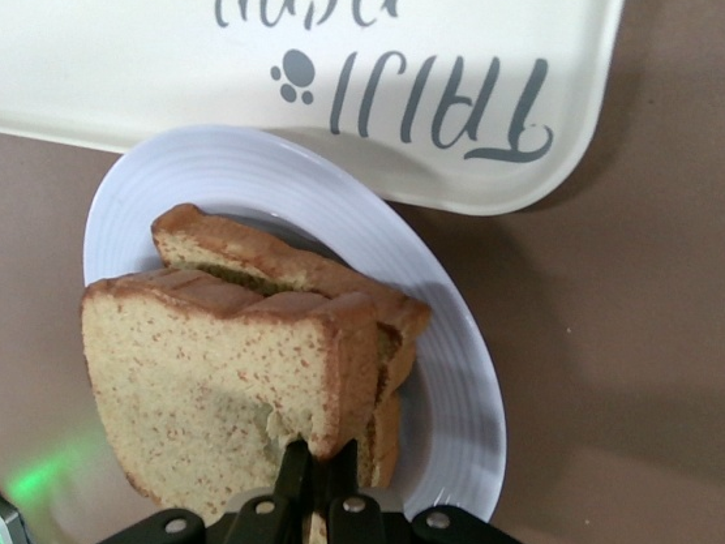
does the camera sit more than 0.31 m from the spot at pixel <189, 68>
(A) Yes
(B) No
B
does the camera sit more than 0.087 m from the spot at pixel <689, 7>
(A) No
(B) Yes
B
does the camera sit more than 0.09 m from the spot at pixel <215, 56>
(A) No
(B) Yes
B
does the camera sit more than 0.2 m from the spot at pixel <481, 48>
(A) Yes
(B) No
B
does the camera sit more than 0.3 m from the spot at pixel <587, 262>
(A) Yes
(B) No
B
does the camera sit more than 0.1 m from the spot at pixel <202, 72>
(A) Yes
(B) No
A
